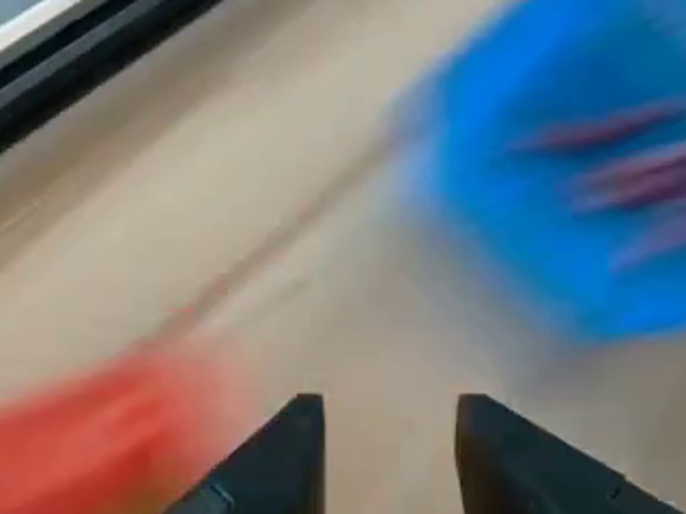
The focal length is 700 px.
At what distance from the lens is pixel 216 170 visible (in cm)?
25.6

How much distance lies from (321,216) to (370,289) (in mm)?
33

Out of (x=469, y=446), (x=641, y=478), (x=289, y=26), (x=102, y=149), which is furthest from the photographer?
(x=289, y=26)

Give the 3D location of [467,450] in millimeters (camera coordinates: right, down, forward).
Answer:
(17, 27, 94)

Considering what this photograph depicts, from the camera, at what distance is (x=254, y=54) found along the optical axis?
27.8cm

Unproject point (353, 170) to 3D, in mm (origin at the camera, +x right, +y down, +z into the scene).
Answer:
(4, -32, 264)

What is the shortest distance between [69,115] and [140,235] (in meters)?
0.055

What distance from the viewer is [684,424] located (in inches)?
9.53

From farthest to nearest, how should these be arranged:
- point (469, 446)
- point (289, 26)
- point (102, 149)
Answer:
point (289, 26) > point (102, 149) > point (469, 446)

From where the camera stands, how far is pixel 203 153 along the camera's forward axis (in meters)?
0.258

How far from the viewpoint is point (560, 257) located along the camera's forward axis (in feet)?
0.760

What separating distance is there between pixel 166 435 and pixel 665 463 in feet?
0.553

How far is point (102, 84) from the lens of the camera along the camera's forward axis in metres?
0.263

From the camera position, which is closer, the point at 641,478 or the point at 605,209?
the point at 641,478

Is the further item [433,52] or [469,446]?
[433,52]

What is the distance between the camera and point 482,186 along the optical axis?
237mm

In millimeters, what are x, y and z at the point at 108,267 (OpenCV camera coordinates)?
(-79, 4, 235)

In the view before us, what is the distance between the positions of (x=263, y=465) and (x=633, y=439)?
198mm

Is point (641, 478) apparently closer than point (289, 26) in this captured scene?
Yes

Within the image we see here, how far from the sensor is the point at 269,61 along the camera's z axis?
0.278 m

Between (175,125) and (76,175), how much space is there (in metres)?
0.040

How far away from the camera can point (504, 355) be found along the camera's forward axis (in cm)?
24.3

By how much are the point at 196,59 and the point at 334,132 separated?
0.060 metres
